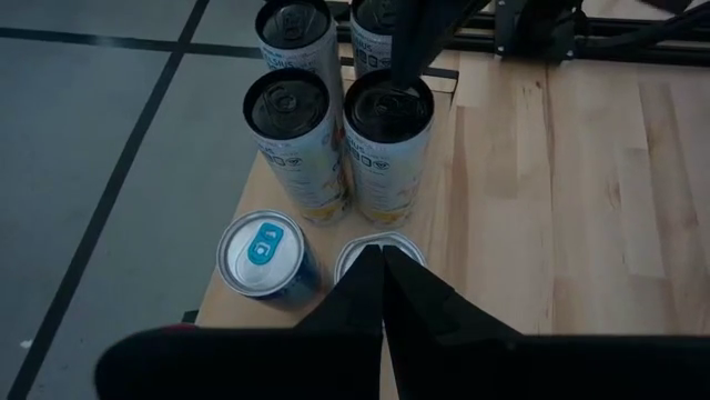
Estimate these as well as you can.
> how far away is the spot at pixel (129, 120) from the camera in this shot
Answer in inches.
Close to 65.8 inches.
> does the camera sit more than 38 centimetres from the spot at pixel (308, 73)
no
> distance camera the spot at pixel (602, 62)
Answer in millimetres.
The spot at pixel (602, 62) sits about 587 millimetres away.
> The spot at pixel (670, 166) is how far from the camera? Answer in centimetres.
About 50.8 centimetres.
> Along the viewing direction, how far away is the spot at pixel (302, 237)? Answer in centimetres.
Approximately 20.9 centimetres.
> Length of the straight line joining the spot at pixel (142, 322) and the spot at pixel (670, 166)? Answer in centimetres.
They're about 155.1 centimetres apart.
